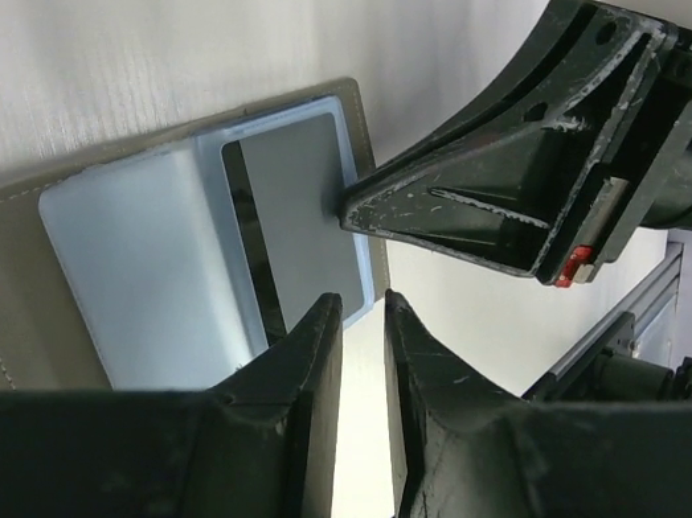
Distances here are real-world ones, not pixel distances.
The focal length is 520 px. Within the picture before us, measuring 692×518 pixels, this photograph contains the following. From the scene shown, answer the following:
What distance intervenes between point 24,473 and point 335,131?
17.9 centimetres

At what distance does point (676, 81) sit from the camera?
0.534 ft

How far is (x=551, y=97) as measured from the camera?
6.95 inches

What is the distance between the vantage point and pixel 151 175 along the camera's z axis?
0.16 meters

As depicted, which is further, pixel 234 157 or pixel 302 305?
pixel 302 305

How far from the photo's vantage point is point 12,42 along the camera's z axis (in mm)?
133

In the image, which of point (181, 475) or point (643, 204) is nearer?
point (181, 475)

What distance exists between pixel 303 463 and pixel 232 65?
0.15 metres

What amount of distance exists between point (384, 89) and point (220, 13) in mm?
85

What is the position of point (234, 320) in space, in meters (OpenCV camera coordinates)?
(-0.039, 0.022, 0.184)

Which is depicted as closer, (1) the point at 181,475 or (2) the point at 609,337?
(1) the point at 181,475

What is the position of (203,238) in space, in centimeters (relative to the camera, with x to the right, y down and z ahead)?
(-4.7, -0.7, 17.0)

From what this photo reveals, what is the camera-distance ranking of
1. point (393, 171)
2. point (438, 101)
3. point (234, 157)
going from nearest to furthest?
point (234, 157)
point (393, 171)
point (438, 101)

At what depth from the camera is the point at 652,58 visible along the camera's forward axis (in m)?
0.16

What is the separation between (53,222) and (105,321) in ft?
0.11

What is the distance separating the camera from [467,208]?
20.3 cm

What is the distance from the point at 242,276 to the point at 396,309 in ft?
0.24

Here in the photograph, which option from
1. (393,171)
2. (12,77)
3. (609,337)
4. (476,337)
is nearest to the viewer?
(12,77)

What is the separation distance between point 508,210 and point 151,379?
0.14 metres

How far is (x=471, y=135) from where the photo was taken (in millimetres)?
189

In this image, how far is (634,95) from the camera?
17.0 centimetres

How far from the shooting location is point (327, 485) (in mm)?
96

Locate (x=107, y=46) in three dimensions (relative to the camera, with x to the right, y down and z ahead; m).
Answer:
(-0.069, -0.062, 0.148)
